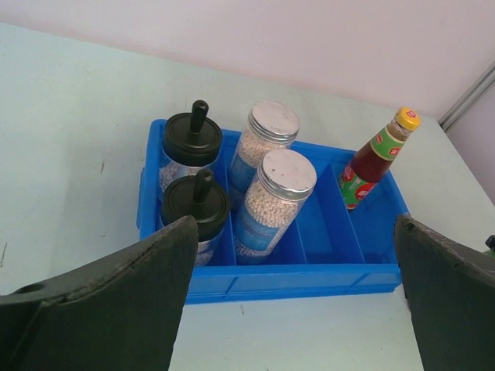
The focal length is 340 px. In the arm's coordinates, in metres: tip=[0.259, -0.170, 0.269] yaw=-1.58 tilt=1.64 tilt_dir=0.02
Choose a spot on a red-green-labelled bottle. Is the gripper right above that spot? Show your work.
Red-green-labelled bottle: at (364, 171)
Going straight down, the gripper lands: below the picture
Gap right in the picture ~ 0.170 m
Gap up in the picture ~ 0.248 m
Picture right, in the arm's axes = (cos(yaw), sin(yaw)) = (cos(-1.58), sin(-1.58)) = (-0.009, -1.000)
Picture up, in the arm's axes = (-sin(yaw), cos(yaw)) = (1.000, -0.009)
Move = gap right * picture right + gap up * picture up = 0.170 * (-0.009, -1.000) + 0.248 * (1.000, -0.009) = (0.246, -0.172) m
Target = tip + move = (0.259, -0.170) + (0.246, -0.172) = (0.505, -0.342) m
Length of the move = sqrt(0.246**2 + (-0.172)**2) = 0.300 m
Lined up (within 0.02 m)? 0.300 >= 0.02, so no
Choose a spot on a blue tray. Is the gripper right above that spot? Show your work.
Blue tray: at (337, 235)
Going straight down, the gripper lands: below the picture
Gap right in the picture ~ 0.163 m
Gap up in the picture ~ 0.186 m
Picture right, in the arm's axes = (cos(yaw), sin(yaw)) = (cos(-1.58), sin(-1.58)) = (-0.009, -1.000)
Picture up, in the arm's axes = (-sin(yaw), cos(yaw)) = (1.000, -0.009)
Move = gap right * picture right + gap up * picture up = 0.163 * (-0.009, -1.000) + 0.186 * (1.000, -0.009) = (0.185, -0.165) m
Target = tip + move = (0.259, -0.170) + (0.185, -0.165) = (0.444, -0.335) m
Length of the move = sqrt(0.185**2 + (-0.165)**2) = 0.248 m
Lined up (within 0.02 m)? 0.248 >= 0.02, so no
